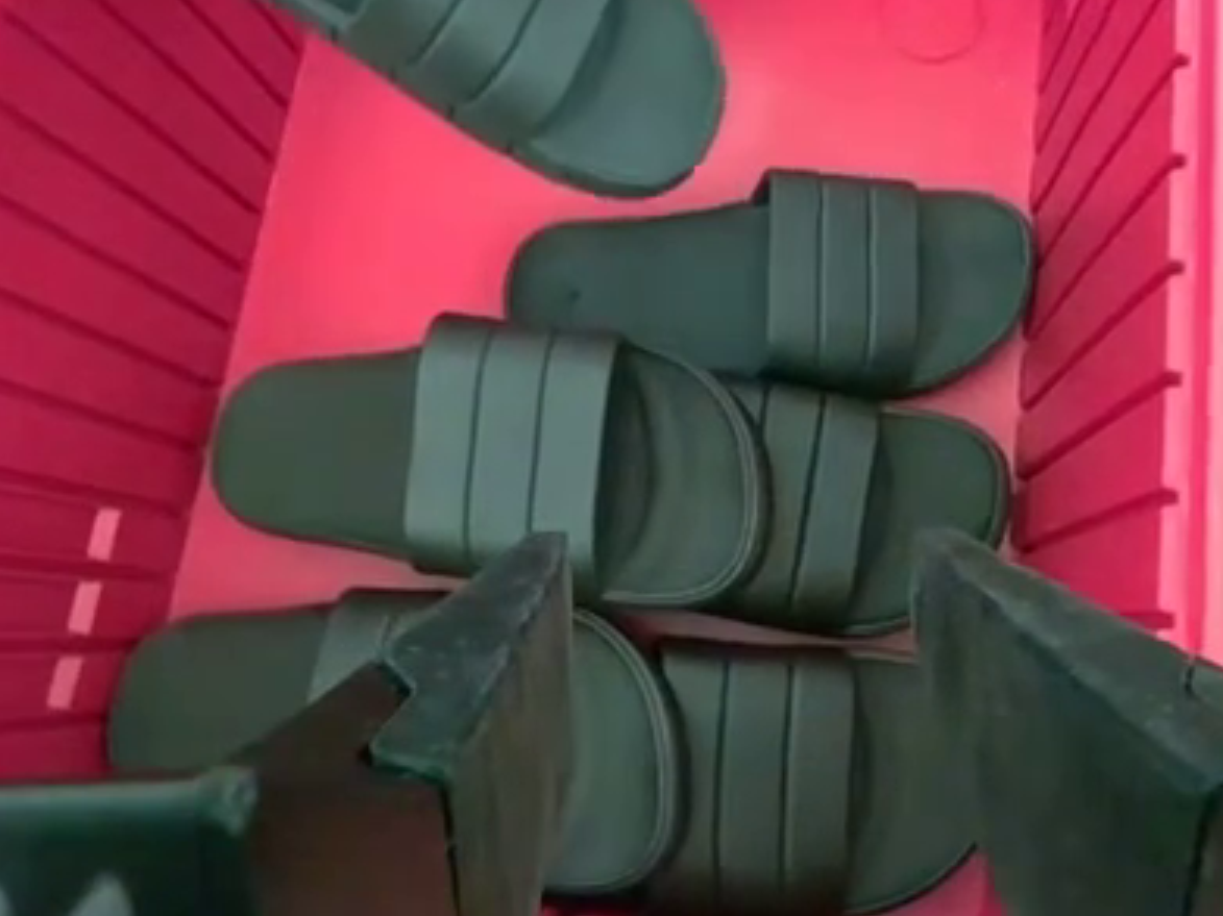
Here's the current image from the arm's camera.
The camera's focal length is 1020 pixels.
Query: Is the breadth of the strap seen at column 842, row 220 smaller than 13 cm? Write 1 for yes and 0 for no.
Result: 1
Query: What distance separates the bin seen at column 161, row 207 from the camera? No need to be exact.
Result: About 0.45 m.
